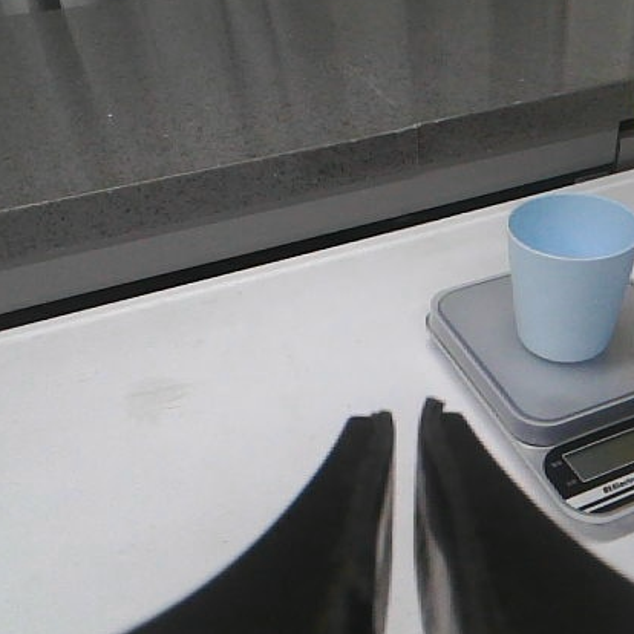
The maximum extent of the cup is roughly 0.100m.
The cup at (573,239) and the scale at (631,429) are 0.117m apart.
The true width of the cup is 0.064m.
